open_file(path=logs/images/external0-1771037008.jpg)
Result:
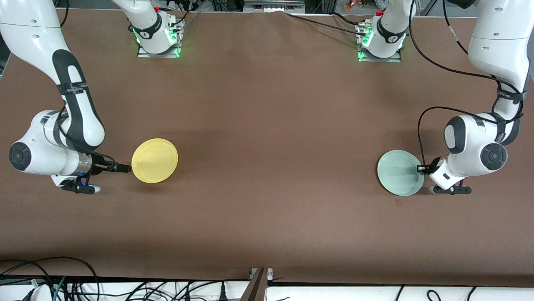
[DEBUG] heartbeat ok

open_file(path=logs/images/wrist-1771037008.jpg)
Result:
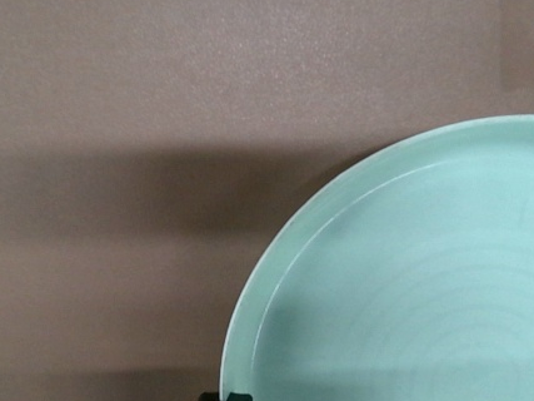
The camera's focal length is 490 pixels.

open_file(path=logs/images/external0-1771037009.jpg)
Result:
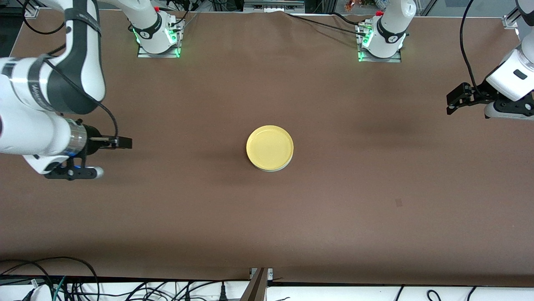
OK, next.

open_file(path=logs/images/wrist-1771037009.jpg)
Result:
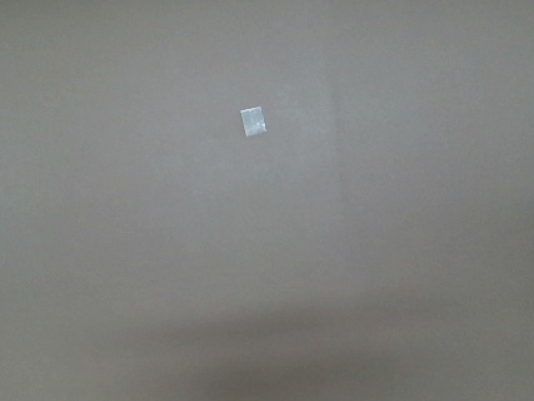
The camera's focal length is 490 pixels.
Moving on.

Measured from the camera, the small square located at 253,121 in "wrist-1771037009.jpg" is 570 millimetres away.
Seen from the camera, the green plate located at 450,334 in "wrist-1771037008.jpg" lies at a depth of 171 millimetres.
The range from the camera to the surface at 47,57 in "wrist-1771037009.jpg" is 578 millimetres.
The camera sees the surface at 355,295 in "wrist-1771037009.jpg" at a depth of 565 millimetres.
